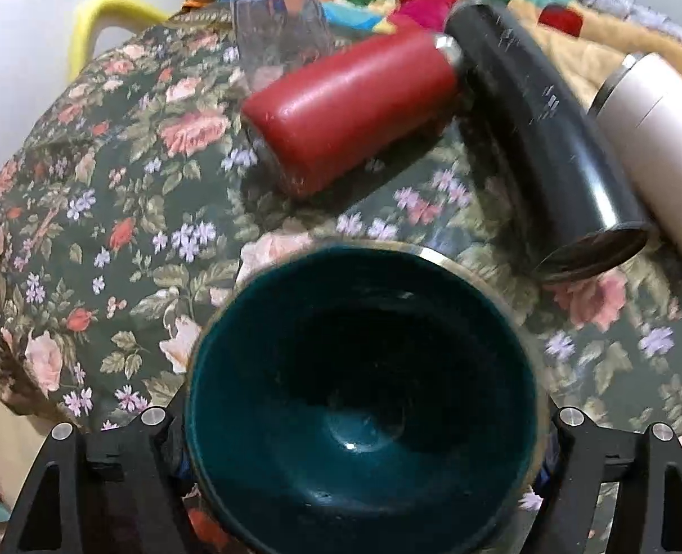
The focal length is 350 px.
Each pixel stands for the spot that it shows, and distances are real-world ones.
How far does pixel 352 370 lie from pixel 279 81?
0.132 metres

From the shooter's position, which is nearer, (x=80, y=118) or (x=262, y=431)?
(x=262, y=431)

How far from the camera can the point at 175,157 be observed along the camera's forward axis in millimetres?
207

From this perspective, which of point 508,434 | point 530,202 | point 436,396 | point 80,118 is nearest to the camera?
point 508,434

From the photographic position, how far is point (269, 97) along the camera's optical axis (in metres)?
0.138

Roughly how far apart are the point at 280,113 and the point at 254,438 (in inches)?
4.82

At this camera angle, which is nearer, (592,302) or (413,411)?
(413,411)

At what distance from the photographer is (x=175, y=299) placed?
164mm

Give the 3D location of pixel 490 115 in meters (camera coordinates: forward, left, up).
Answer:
(0.156, -0.078, 0.084)

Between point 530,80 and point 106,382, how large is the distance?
0.267m

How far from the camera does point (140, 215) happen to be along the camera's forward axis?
191mm

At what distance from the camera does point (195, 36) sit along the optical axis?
0.426m

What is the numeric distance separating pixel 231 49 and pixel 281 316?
0.301m

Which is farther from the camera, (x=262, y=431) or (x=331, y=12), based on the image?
(x=331, y=12)

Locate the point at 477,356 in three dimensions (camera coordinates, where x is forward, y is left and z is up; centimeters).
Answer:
(7.7, -3.2, -1.9)

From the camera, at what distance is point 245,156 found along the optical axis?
197 millimetres

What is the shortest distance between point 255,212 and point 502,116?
137mm

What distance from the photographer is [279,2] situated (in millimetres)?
164

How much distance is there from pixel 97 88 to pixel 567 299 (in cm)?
53.2

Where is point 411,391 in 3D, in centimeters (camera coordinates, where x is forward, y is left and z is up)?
(11.1, -2.3, -3.9)

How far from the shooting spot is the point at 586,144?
11.4cm

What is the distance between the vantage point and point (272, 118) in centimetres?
13.4

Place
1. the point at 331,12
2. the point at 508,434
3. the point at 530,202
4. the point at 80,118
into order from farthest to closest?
the point at 331,12 → the point at 80,118 → the point at 530,202 → the point at 508,434
